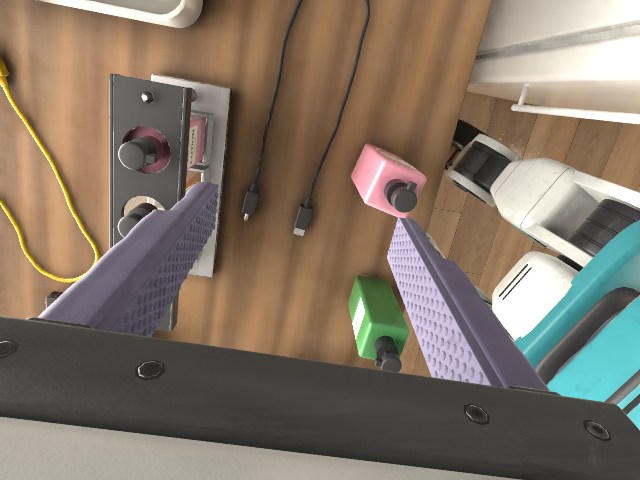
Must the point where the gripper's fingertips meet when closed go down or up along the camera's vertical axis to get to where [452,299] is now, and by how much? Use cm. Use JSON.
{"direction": "down", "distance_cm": 2.9}

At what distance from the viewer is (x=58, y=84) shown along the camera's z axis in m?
0.424

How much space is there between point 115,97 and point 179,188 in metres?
0.080

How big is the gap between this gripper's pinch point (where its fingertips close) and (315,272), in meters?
0.307

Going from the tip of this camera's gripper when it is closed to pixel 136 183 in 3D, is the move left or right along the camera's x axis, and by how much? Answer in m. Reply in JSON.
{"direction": "left", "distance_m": 0.141}

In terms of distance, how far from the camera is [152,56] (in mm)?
418

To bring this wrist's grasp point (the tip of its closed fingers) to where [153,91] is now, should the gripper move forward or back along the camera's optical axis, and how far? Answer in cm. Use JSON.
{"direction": "forward", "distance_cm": 9.6}

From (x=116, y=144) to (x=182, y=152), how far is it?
1.99 inches

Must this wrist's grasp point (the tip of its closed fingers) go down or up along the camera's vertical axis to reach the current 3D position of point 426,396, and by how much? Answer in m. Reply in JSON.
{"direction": "down", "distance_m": 0.038}

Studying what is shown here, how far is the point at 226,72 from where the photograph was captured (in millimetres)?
426

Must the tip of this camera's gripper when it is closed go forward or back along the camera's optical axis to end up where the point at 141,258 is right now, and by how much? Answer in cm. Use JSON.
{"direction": "back", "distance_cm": 8.8}

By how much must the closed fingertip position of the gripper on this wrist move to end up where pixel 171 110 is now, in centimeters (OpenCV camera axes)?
(-10.6, -9.0, 10.1)

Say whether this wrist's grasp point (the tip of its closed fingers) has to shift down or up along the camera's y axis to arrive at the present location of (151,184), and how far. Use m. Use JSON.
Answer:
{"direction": "up", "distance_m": 0.036}

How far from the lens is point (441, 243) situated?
1.393 metres

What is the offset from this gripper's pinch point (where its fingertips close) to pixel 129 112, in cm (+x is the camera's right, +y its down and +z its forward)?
(-13.8, -8.8, 10.1)

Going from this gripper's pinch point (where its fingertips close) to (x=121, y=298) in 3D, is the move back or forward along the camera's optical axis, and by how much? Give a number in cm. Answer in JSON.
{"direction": "back", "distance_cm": 10.5}

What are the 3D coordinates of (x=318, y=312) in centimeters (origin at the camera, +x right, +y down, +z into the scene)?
(-0.2, 9.5, 53.1)

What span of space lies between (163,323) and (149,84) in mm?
207

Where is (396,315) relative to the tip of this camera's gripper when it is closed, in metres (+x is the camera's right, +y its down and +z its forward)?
(0.089, 0.090, 0.226)

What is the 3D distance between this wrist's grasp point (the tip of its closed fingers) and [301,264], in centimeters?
30.1
